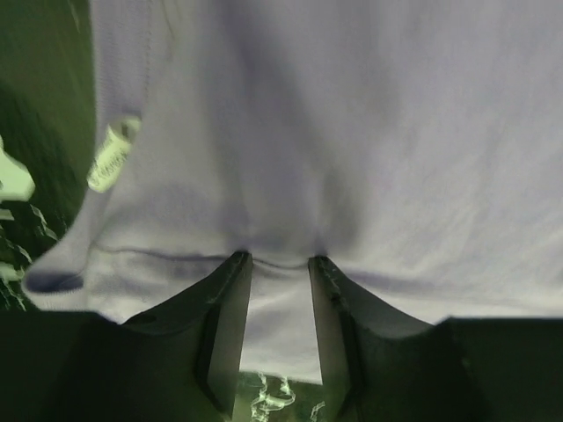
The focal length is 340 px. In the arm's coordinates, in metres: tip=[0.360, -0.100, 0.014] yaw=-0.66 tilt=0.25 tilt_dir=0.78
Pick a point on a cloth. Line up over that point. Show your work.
Cloth: at (378, 135)
Spot straight below the gripper: (278, 258)
Offset right in the image ≈ 0.034 m
Offset up in the image ≈ 0.058 m
Image right, in the arm's axes = (cos(yaw), sin(yaw)) = (cos(-0.66), sin(-0.66)) = (0.790, -0.613)
Image up, in the arm's axes = (-sin(yaw), cos(yaw)) = (0.613, 0.790)
Move = offset right · image right + offset up · image up = 0.034 · (0.790, -0.613) + 0.058 · (0.613, 0.790) = (0.062, 0.025) m
New position = tip + move = (0.360, -0.100) + (0.062, 0.025) = (0.422, -0.075) m
Distance to move = √(0.062² + 0.025²) = 0.067 m
Lined up before moving (within 0.02 m)? 0.067 ≥ 0.02, so no
